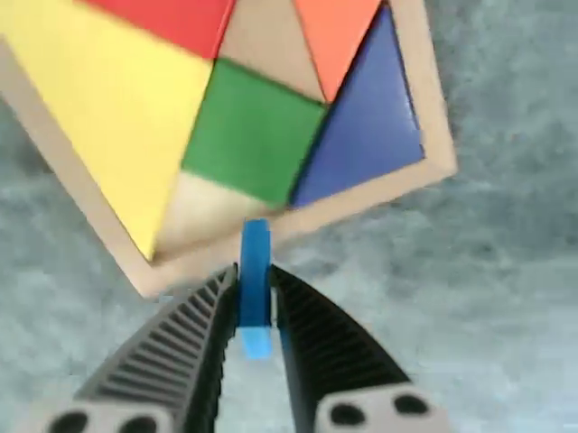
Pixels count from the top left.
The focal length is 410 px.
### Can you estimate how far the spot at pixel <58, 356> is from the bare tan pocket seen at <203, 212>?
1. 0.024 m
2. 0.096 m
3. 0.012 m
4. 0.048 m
2

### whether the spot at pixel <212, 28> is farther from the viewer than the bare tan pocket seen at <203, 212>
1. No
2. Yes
1

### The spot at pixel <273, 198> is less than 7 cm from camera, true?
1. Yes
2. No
2

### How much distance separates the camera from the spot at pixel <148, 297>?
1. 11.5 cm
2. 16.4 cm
2

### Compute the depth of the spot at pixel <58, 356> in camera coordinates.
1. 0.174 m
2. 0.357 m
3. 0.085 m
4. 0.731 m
1

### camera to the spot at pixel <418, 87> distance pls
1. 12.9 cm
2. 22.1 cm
1

